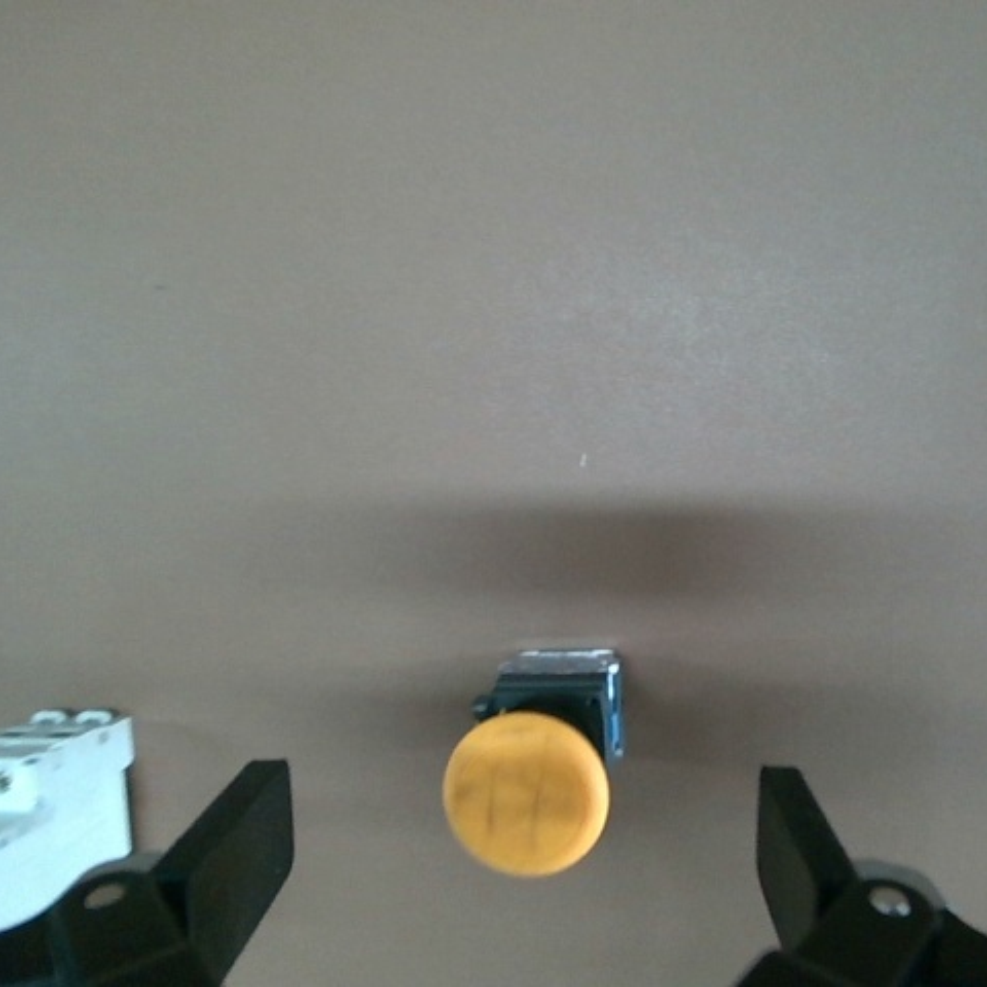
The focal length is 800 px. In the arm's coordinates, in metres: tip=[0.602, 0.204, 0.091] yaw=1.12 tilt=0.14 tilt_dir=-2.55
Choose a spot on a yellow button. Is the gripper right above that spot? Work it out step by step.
Yellow button: pixel (527, 796)
Going straight down, the gripper lands at: (549, 748)
Gap right in the image ≈ -0.005 m
Gap up in the image ≈ -0.011 m
Image right, in the arm's axes = (cos(yaw), sin(yaw)) = (cos(1.12), sin(1.12)) = (0.436, 0.900)
Image up, in the arm's axes = (-sin(yaw), cos(yaw)) = (-0.900, 0.436)
Move = gap right × image right + gap up × image up = -0.005 × (0.436, 0.900) + (-0.011) × (-0.900, 0.436) = (0.008, -0.009) m
New position = tip + move = (0.602, 0.204) + (0.008, -0.009) = (0.610, 0.195) m
Distance to move = √(0.008² + (-0.009)²) = 0.012 m
Lined up (within 0.02 m)? 0.012 < 0.02, so yes
